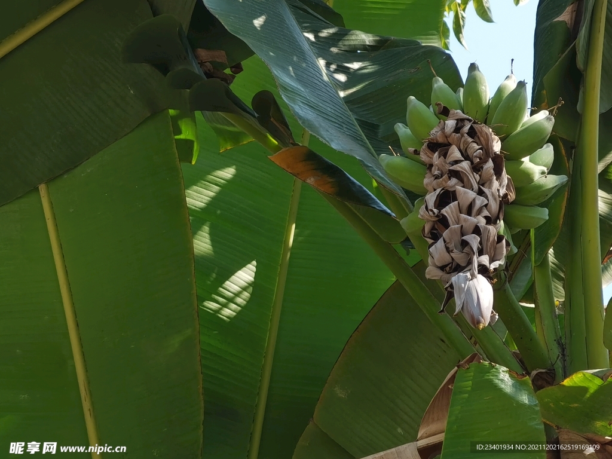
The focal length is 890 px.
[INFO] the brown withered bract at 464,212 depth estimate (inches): 42
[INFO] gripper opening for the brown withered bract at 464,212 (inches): 4
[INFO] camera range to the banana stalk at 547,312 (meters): 1.42
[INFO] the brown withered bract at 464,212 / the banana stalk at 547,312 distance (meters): 0.42
